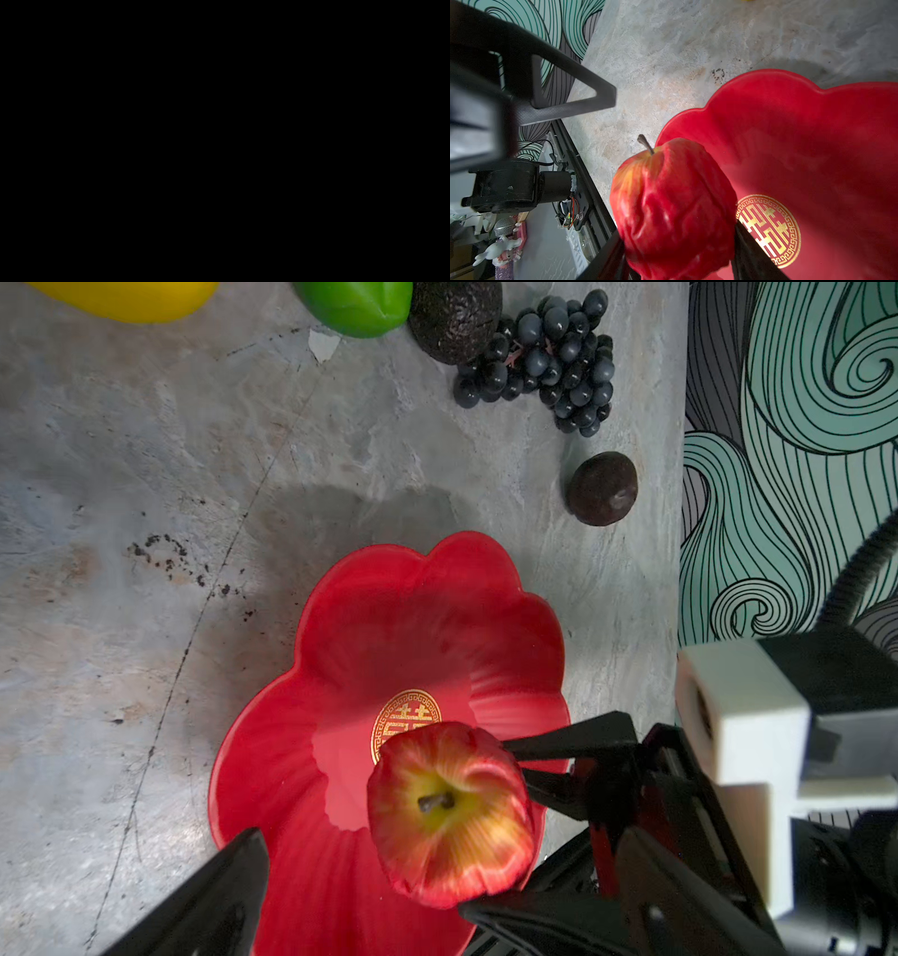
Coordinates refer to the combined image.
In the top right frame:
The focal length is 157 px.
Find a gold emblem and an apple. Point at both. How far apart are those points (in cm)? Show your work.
Gold emblem: pixel (769, 230), depth ≈ 14.8 cm
Apple: pixel (673, 206), depth ≈ 6.7 cm
Gap across the image ≈ 10.2 cm
Depth gap = 14.8 − 6.7 = 8.1 cm
Distance = √(gap across the image² + depth gap²) = √(10.2² + 8.1²) = 13.0 cm
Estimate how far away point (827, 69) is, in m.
0.144
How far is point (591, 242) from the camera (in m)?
0.305
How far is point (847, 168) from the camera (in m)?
0.117
